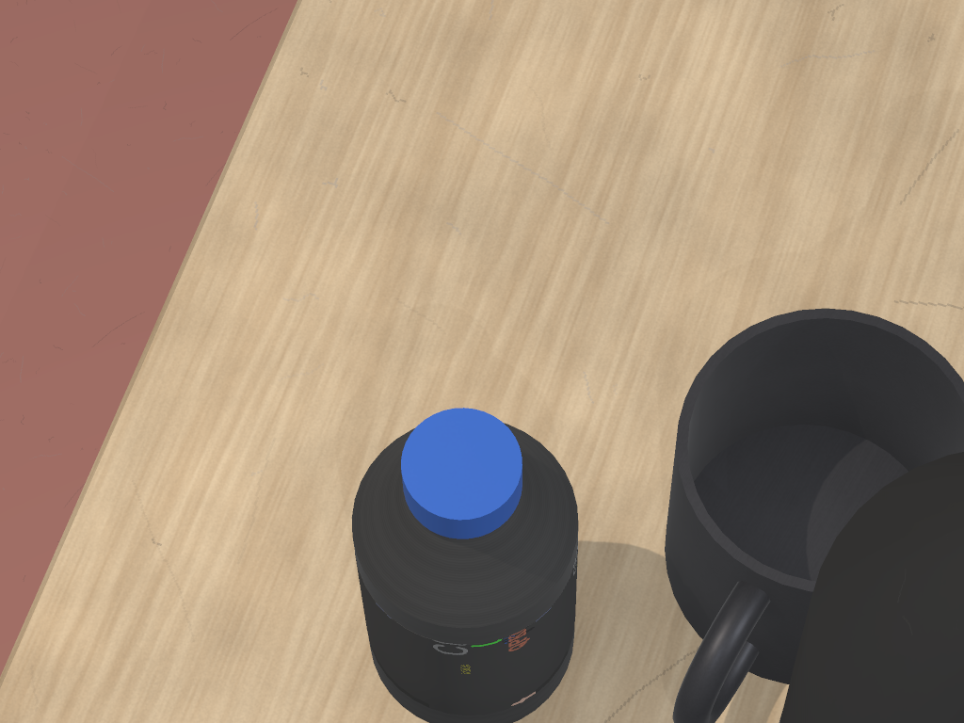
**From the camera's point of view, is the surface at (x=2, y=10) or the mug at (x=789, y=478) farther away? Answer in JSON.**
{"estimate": "surface at (x=2, y=10)"}

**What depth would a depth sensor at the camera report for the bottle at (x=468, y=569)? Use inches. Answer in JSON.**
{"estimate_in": 28.6}

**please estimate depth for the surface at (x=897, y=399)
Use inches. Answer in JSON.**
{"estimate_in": 32.0}

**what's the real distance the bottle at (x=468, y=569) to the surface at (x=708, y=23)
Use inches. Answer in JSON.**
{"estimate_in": 10.1}

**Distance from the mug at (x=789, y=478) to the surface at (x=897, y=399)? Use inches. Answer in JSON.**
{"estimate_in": 1.8}

